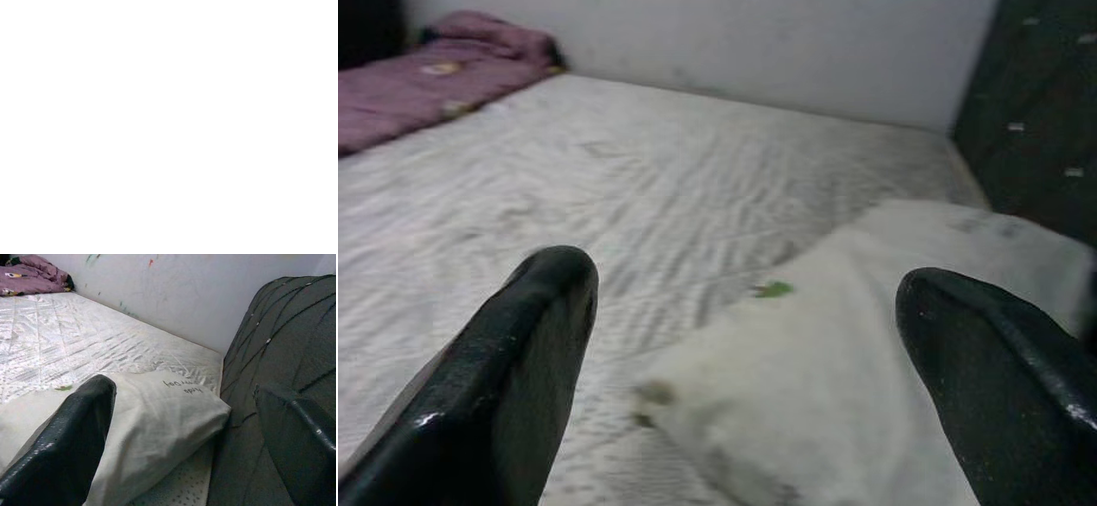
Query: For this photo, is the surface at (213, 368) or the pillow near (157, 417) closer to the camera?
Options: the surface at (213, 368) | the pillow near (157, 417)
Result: the pillow near (157, 417)
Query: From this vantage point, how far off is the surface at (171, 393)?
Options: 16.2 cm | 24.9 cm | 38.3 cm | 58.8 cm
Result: 58.8 cm
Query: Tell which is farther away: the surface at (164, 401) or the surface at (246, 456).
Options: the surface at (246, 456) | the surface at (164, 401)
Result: the surface at (164, 401)
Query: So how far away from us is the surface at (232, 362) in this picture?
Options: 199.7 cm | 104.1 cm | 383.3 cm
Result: 104.1 cm
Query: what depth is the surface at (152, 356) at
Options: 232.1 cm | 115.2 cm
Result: 115.2 cm
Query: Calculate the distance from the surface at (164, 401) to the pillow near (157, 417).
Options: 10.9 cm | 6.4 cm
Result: 6.4 cm
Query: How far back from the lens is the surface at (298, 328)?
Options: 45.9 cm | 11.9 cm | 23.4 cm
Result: 45.9 cm
